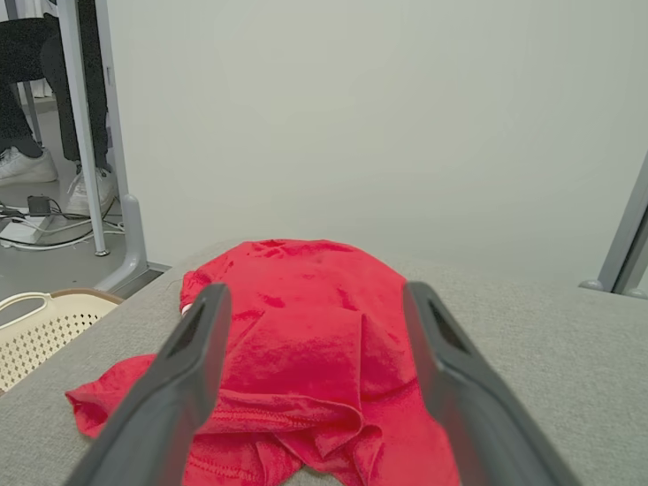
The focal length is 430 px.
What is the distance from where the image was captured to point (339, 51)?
73.8 centimetres

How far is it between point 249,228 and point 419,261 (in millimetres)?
506

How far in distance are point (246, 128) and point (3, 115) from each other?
4.368 feet

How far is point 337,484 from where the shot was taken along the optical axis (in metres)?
0.222

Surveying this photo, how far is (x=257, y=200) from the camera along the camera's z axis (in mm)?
898

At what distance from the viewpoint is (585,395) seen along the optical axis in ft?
0.936

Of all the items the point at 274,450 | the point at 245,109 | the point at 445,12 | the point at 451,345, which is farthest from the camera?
the point at 245,109

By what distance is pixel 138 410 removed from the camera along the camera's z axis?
0.215 feet

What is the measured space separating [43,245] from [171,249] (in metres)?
0.586

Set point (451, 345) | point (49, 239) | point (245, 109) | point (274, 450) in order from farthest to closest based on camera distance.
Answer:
1. point (49, 239)
2. point (245, 109)
3. point (274, 450)
4. point (451, 345)

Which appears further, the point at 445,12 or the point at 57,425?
the point at 445,12

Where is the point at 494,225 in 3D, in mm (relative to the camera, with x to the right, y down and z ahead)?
(304, -31, 771)

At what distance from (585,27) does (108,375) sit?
73.8cm

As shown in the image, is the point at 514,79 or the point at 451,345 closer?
the point at 451,345

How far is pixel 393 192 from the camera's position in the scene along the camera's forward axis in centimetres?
80.4

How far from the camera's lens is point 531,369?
0.309m

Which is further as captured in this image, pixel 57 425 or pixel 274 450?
pixel 57 425

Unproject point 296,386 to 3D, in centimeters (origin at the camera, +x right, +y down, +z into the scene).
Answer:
(-1.5, 7.9, 23.5)

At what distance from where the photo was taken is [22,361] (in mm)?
723

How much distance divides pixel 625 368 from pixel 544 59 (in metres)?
0.513

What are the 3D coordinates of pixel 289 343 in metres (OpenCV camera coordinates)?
(-0.019, 0.056, 0.238)

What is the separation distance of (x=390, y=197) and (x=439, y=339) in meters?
0.742

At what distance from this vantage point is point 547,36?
643 millimetres
